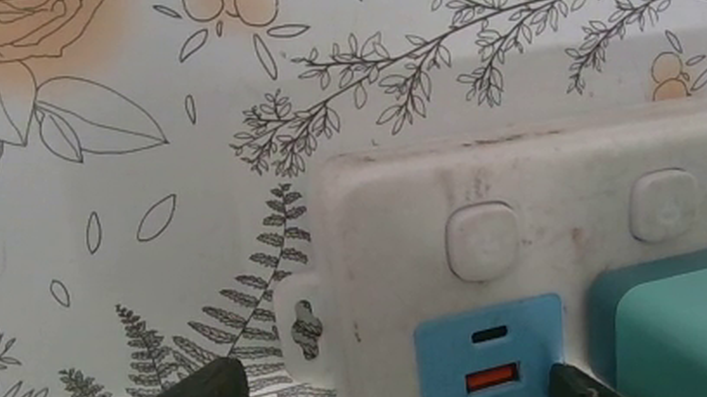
[request] In a horizontally mirrored copy of this shot, the white power strip sits on which side of the blue USB block seen at (486, 357), left or right? Return JSON.
[reply] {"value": "left"}
[request] After a quarter turn clockwise of the image, which of the white power strip or the blue USB block seen at (486, 357) lies closer to the left edge? Return JSON.
[reply] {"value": "the blue USB block"}
[request] In the picture, is moving to the blue USB block seen at (486, 357) from the centre a move towards or away from the right edge? Return JSON.
[reply] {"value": "towards"}
[request] Taking leftward in the camera view as positive, is the sideways position of the white power strip minus that of the gripper positive or negative? Return JSON.
[reply] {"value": "negative"}
